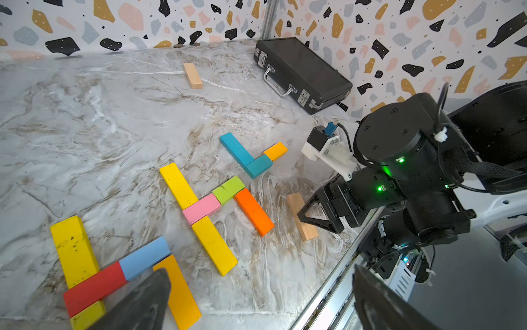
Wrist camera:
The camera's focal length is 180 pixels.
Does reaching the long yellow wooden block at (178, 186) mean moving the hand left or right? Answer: Left.
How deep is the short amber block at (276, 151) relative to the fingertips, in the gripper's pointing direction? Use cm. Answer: 35.2 cm.
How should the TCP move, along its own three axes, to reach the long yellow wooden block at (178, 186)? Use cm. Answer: Left 14.6 cm, down 8.3 cm, forward 22.2 cm.
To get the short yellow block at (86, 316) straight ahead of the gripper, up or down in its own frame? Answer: Down.
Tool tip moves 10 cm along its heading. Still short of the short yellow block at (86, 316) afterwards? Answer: No.
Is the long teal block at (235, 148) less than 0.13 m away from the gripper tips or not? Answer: No.
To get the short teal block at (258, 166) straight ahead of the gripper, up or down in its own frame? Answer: Down.
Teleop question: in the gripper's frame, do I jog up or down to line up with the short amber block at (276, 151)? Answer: Down.
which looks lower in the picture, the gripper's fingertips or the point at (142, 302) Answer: The point at (142, 302).
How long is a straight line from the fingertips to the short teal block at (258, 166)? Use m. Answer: 0.313 m.
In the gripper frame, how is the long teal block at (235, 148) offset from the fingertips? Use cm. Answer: Left 5.6 cm, down 5.5 cm, forward 32.5 cm.
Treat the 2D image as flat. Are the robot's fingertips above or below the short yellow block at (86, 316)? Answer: Above.
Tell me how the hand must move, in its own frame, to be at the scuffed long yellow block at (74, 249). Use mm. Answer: Left 250 mm, down 110 mm, forward 116 mm.
